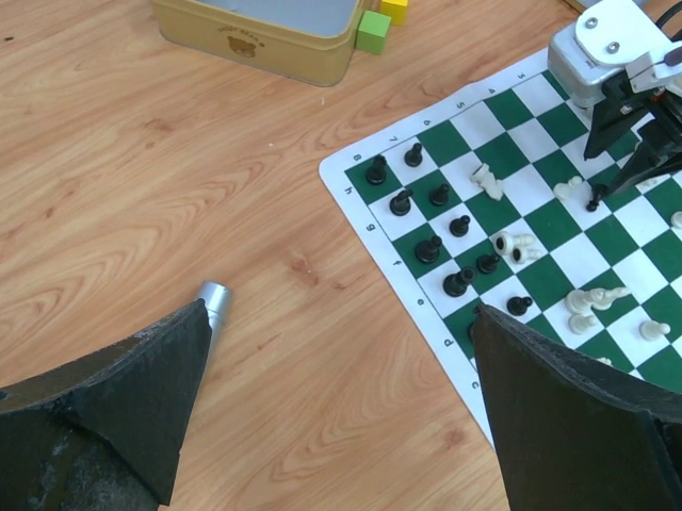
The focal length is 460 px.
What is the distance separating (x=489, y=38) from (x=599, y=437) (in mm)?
460

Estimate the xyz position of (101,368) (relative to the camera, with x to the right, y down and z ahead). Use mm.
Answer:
(-47, 22, 89)

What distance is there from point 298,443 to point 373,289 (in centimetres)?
12.8

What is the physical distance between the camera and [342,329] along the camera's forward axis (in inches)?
13.98

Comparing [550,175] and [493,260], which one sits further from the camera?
[550,175]

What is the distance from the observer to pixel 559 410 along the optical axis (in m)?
0.090

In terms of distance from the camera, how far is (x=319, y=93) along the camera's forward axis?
42.1cm

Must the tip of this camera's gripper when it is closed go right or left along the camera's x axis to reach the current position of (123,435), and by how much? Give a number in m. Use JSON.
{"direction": "left", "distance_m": 0.042}

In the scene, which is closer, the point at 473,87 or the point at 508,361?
the point at 508,361

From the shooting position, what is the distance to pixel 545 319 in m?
0.365

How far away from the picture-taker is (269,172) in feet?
1.289

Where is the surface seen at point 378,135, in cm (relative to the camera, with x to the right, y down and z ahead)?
(3.3, -10.6, 40.8)

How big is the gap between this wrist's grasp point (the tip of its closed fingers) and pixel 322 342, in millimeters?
208

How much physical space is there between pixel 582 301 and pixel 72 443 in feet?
1.220

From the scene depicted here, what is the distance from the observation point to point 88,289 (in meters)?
0.354

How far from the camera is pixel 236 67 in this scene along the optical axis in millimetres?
424

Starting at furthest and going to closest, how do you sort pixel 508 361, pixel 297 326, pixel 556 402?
pixel 297 326 > pixel 508 361 > pixel 556 402

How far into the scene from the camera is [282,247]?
1.224 feet

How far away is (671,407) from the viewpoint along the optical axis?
0.072 metres

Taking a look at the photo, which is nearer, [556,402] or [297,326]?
[556,402]

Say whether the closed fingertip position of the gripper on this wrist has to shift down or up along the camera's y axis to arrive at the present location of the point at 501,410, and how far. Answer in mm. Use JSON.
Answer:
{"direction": "down", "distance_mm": 23}

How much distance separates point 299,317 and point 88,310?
0.160 meters

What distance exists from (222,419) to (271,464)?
0.047 m

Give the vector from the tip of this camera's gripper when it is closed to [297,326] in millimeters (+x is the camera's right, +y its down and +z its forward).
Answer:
(-33, 36, 205)

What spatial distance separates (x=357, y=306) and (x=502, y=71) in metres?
0.269

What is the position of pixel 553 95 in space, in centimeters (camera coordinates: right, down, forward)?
(20.1, -15.2, 43.4)

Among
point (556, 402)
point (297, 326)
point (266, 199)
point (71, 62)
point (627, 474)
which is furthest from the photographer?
point (71, 62)
